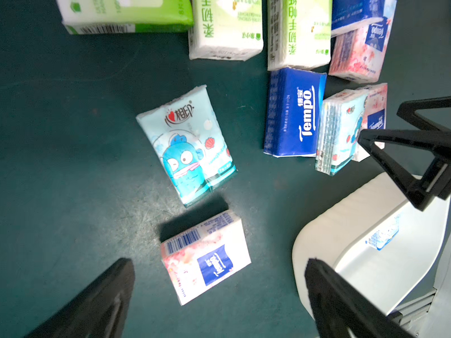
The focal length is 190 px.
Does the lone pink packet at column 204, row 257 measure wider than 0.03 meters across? Yes
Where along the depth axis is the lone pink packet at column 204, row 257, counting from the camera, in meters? 0.161 meters from the camera.
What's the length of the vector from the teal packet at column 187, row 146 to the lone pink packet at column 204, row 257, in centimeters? Somewhere around 9.0 centimeters.
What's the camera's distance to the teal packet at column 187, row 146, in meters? I'd estimate 0.134 meters.
